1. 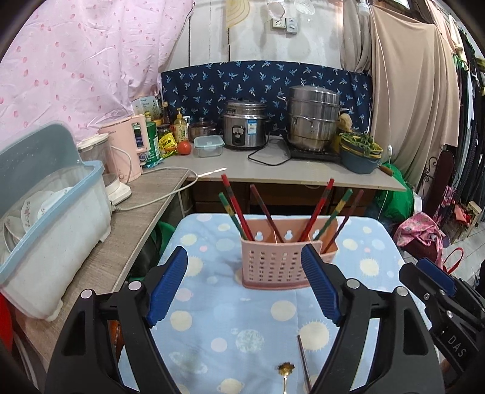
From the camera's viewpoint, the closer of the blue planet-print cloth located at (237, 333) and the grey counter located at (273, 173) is the blue planet-print cloth.
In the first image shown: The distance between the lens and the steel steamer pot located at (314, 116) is 771 millimetres.
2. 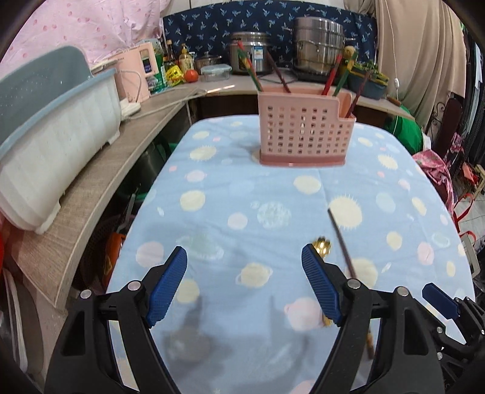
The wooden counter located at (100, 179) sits 270 millimetres from the camera.
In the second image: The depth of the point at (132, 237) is 264 millimetres.
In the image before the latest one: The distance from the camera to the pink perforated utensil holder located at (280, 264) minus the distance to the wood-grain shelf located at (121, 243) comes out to -61 millimetres.
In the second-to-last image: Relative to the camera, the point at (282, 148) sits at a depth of 1040 millimetres.
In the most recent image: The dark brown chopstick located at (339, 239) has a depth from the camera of 240 millimetres.
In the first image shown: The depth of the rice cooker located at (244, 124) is 889 millimetres.
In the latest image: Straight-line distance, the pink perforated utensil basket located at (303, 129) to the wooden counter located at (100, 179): 379 millimetres.
